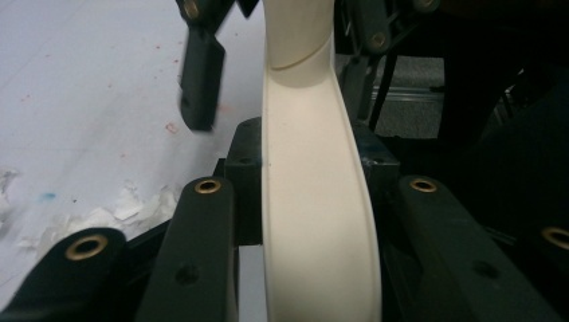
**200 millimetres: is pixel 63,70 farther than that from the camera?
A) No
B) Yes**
B

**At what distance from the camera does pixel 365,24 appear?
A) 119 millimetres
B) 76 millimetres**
A

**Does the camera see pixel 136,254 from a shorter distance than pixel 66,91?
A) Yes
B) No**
A

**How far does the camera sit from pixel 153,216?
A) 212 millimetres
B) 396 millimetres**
A

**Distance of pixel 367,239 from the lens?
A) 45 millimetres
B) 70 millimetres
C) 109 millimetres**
B

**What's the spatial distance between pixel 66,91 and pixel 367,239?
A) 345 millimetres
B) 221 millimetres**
A

